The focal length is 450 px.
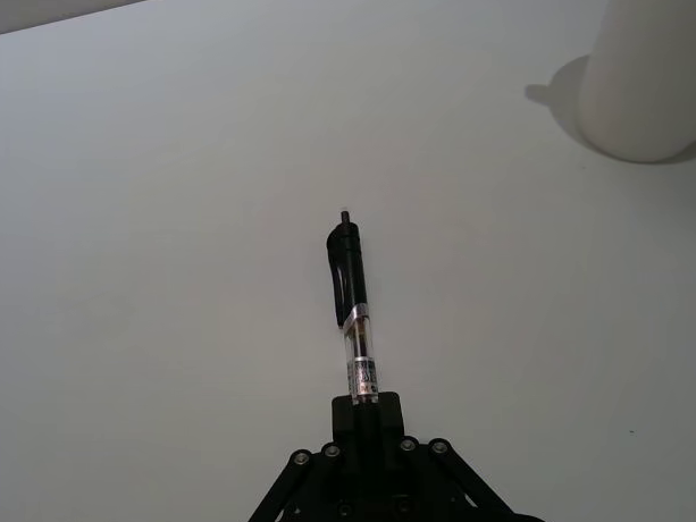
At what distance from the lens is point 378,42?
28.9 centimetres

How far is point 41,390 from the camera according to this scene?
0.19 meters

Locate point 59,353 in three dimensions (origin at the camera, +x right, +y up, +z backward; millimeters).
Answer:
(-127, -41, -196)

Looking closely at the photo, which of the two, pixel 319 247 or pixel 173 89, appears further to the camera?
pixel 173 89

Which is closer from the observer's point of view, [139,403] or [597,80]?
[139,403]

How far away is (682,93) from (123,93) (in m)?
0.30

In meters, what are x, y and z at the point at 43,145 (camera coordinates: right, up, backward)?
(-0.177, 0.067, -0.257)

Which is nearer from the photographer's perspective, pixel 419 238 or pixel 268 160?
pixel 419 238

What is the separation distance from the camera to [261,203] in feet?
0.75

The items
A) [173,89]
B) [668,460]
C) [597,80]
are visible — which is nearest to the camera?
[668,460]

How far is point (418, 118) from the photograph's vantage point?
0.25m

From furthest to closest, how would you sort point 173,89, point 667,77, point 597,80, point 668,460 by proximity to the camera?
point 173,89
point 597,80
point 667,77
point 668,460

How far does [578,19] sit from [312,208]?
0.23 meters

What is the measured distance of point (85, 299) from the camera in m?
0.21

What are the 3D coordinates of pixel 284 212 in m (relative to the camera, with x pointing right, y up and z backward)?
(-0.032, 0.024, -0.227)

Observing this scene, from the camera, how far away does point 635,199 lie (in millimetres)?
219

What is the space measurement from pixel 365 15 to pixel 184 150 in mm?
158

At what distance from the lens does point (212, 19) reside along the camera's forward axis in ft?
1.02

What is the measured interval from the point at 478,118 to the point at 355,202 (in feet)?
0.30

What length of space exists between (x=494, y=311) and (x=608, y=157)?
112mm

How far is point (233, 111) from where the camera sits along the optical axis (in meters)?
0.27

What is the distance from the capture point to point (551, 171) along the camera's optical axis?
0.756 ft

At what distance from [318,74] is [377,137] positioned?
6.5cm
